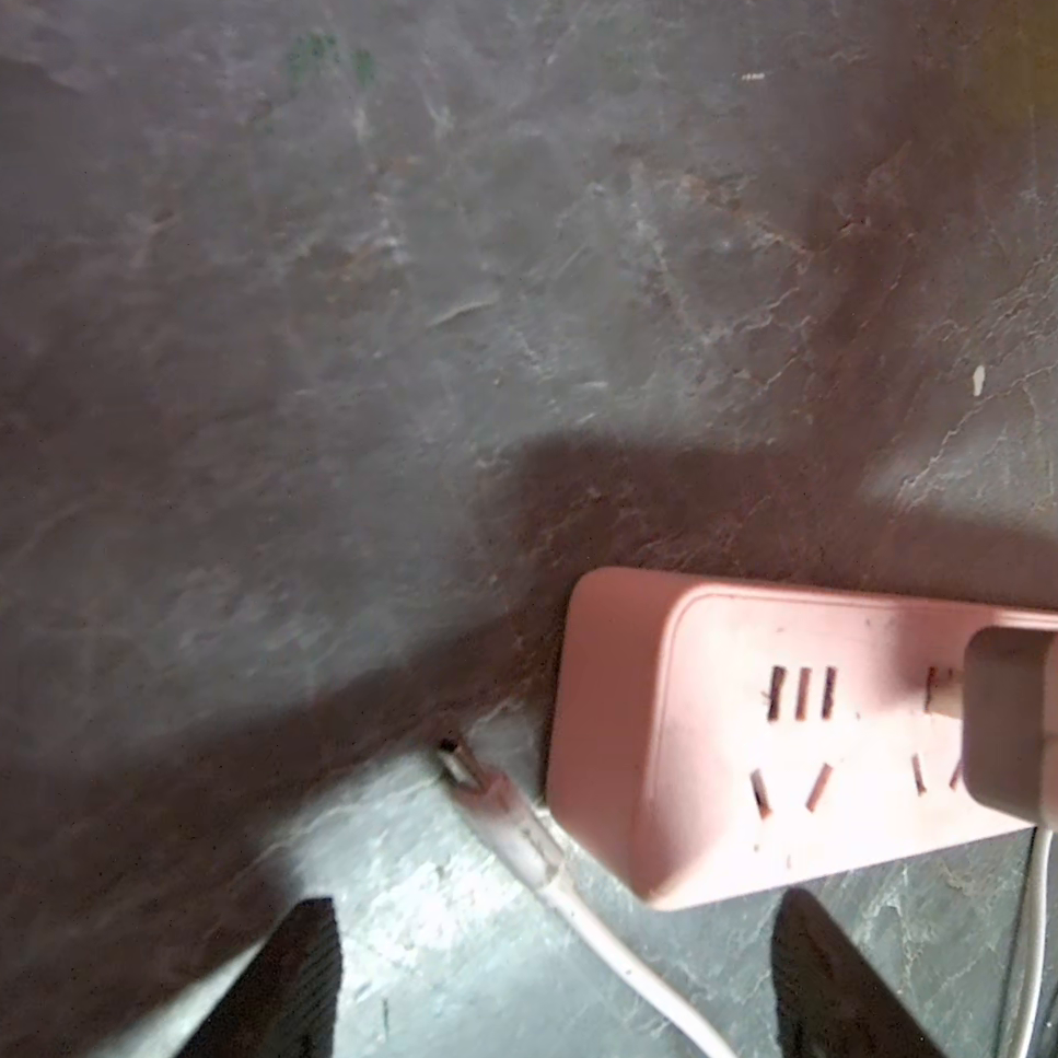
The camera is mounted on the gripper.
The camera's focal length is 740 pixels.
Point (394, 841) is 0mm above the work surface.
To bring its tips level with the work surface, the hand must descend 26mm.
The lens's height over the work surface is 102mm.
